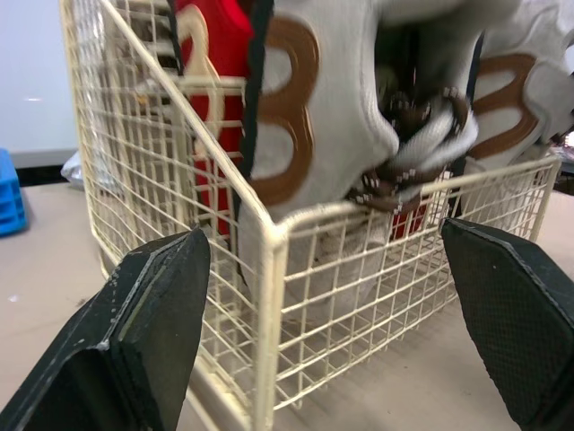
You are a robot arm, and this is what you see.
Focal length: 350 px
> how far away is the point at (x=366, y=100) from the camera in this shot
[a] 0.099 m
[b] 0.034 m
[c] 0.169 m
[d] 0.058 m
[a]
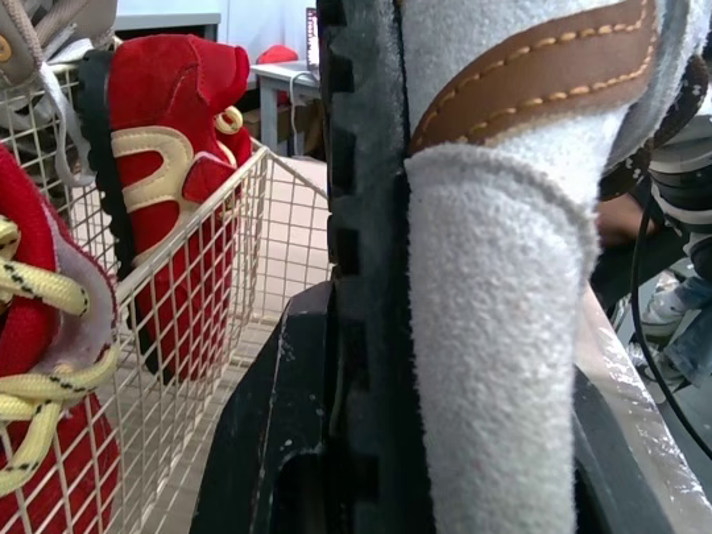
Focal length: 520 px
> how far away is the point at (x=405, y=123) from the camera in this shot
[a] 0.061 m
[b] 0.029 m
[a]
